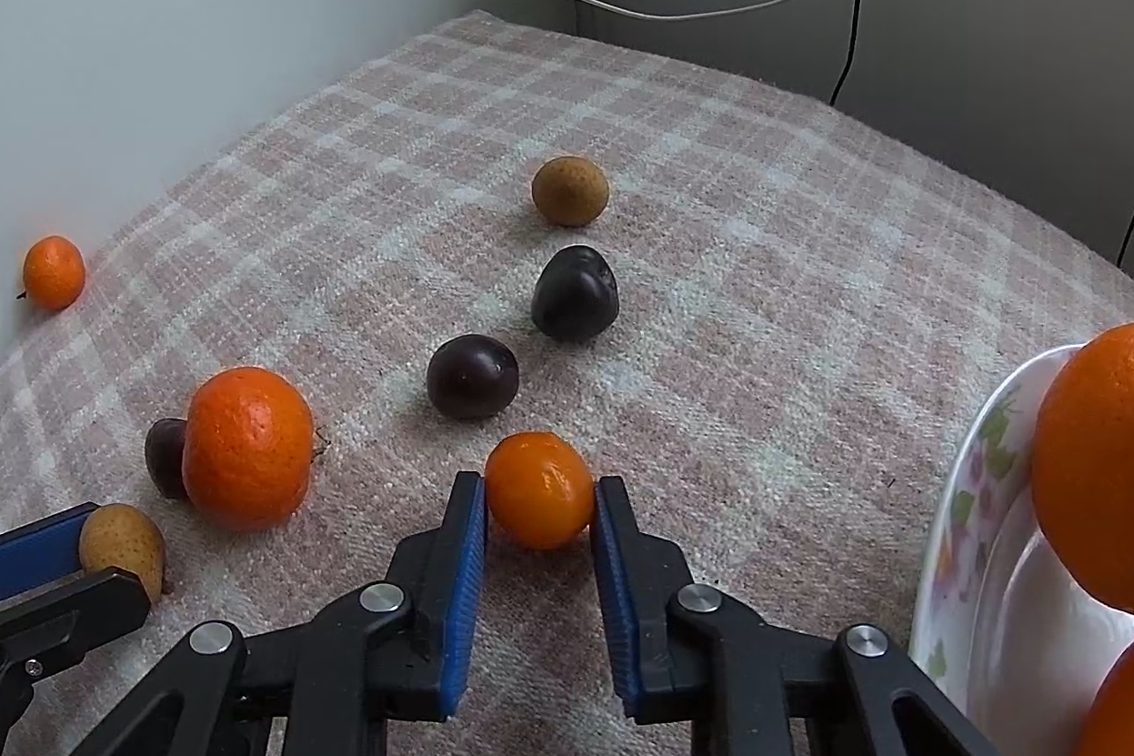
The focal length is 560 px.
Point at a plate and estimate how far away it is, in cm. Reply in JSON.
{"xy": [983, 504], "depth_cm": 9.0}
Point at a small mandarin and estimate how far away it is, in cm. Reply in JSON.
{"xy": [537, 490], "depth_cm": 11.0}
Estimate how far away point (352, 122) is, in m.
0.266
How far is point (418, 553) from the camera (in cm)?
9.3
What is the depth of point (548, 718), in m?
0.099
